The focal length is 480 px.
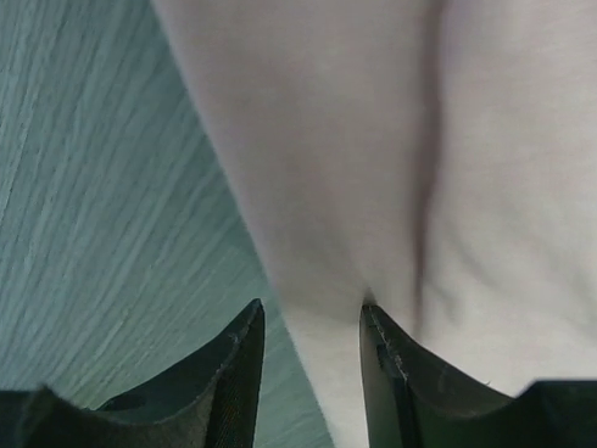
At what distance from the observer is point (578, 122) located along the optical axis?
103 millimetres

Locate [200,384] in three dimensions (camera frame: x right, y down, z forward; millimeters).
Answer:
(-17, 28, 84)

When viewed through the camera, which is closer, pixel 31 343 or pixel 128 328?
pixel 128 328

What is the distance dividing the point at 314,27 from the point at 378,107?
0.075 ft

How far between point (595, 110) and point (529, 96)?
0.015 m

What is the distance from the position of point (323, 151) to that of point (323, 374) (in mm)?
94

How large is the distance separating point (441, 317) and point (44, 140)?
13.0 cm

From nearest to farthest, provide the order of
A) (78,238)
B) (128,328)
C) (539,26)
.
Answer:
(539,26), (78,238), (128,328)

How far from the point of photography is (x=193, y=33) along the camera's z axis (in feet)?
0.373

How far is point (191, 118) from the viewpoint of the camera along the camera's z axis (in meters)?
0.128

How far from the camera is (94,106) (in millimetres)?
133

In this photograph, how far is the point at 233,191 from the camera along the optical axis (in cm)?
14.0

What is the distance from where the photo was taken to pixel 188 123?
5.08 inches

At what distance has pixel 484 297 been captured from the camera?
0.138 metres

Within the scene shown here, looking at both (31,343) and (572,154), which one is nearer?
(572,154)

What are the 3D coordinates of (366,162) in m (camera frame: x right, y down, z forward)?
(0.018, -0.016, 0.123)

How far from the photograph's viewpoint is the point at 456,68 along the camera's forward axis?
0.103m

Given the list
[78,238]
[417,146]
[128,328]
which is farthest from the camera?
[128,328]

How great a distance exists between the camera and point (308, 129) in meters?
0.122

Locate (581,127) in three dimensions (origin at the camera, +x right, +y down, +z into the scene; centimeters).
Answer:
(6.3, -2.1, 10.3)

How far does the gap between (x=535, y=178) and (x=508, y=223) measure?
1.4 cm

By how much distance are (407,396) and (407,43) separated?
0.237 ft

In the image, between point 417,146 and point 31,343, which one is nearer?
point 417,146
